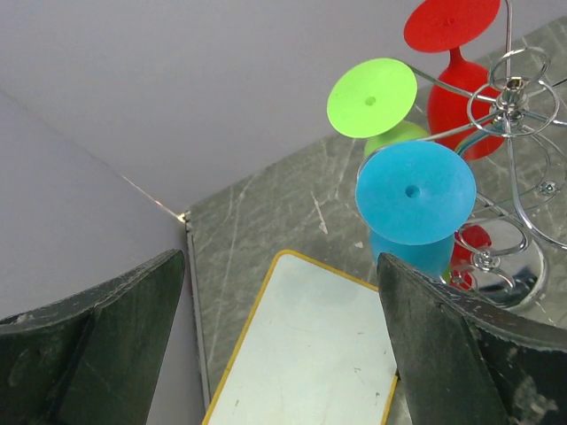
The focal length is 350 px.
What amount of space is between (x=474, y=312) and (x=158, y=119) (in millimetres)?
633

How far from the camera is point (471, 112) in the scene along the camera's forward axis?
0.888 feet

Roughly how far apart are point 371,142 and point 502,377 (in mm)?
257

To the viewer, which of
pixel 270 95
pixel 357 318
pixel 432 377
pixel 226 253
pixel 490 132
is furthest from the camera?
pixel 226 253

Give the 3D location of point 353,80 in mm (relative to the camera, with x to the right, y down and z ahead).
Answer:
(61, -117, 300)

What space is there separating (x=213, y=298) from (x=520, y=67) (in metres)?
0.720

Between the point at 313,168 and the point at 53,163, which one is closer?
the point at 53,163

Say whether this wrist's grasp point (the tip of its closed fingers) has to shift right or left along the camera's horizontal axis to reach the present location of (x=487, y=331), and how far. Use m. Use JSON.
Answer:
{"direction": "right", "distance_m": 0.040}

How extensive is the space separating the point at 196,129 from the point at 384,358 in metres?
0.503

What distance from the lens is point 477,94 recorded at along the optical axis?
26.3 cm

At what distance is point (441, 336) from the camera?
8.8 cm

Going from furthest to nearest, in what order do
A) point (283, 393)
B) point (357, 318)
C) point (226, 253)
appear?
point (226, 253)
point (357, 318)
point (283, 393)

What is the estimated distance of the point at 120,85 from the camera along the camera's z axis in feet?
1.821

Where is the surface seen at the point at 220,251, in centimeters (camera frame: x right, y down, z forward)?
(-12.8, 7.4, 71.0)

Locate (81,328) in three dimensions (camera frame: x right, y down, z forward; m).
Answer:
(-0.044, 0.025, 0.075)

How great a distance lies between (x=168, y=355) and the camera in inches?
22.58

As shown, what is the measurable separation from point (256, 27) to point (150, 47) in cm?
16.6

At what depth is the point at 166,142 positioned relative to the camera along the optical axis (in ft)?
2.174

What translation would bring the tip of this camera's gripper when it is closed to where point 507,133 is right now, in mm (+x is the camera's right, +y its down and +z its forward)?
(156, -76, 92)

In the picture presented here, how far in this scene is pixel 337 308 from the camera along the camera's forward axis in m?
0.471

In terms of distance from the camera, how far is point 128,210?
65.8cm

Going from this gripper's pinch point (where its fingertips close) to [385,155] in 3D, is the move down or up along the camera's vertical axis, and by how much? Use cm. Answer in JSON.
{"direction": "up", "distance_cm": 6.1}

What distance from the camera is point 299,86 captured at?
641 mm

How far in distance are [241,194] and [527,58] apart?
0.613 metres

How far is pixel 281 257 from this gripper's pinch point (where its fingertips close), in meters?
0.337

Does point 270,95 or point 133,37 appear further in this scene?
point 270,95

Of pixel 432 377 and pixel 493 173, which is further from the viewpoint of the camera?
pixel 493 173
